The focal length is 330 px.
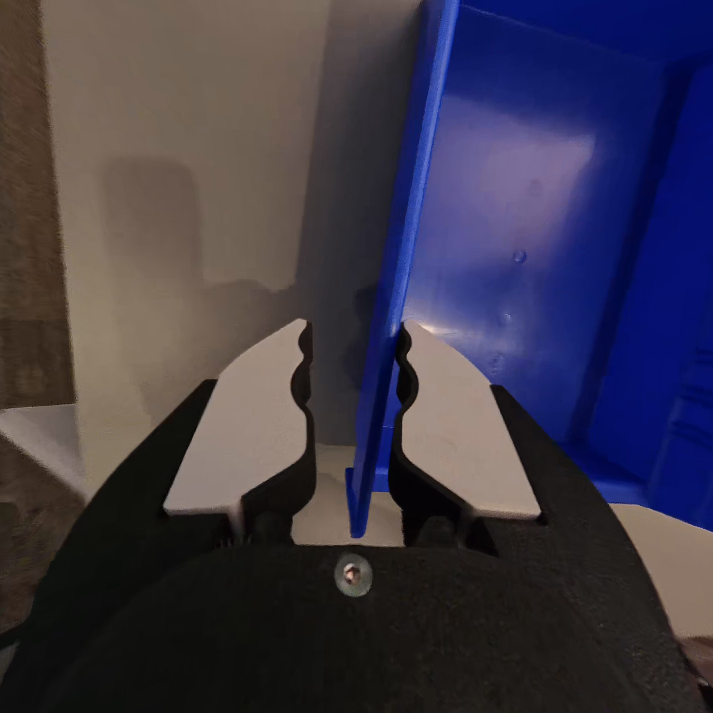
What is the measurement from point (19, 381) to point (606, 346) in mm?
1236

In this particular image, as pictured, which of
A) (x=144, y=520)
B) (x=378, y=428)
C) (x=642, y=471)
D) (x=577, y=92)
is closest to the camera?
(x=144, y=520)

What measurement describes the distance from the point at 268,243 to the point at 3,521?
4.301ft

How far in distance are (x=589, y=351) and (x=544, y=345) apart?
0.122 ft

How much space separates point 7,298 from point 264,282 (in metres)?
1.026

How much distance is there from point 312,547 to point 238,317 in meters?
0.175

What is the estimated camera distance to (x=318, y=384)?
22.4cm

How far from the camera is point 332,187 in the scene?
0.646ft

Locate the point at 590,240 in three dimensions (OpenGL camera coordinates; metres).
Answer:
(0.162, 0.081, -0.225)

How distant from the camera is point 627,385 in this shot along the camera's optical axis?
23.4cm

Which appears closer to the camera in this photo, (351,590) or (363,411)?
(351,590)

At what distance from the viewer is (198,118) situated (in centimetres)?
17.9

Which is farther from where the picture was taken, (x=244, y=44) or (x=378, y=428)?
(x=244, y=44)

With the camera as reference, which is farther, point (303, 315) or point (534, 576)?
point (303, 315)

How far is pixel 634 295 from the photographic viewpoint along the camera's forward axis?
0.760ft

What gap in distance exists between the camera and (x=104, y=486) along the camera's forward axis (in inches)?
2.60

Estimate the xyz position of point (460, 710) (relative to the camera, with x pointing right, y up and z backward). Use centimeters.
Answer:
(1.2, -4.1, -4.0)

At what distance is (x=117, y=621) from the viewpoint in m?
0.046

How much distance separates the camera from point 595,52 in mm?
197

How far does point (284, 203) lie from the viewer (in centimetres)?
19.5

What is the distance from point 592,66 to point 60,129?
31.3 cm

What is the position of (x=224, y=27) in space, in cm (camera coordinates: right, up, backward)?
(-7.1, 17.9, -17.1)

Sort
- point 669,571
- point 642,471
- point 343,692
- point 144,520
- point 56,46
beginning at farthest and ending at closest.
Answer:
point 669,571
point 642,471
point 56,46
point 144,520
point 343,692
